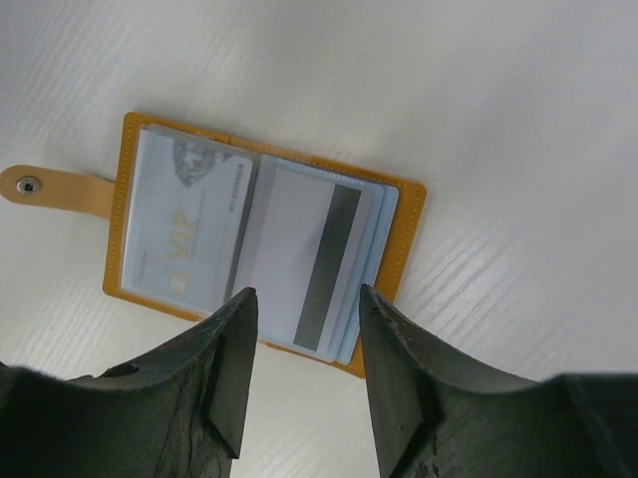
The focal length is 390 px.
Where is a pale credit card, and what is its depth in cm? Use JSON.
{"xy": [191, 181], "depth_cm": 20.3}
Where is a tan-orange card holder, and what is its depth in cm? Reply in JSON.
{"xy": [25, 184], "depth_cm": 20.3}
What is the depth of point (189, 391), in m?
0.07
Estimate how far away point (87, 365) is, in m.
0.24
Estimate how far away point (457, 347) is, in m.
0.20
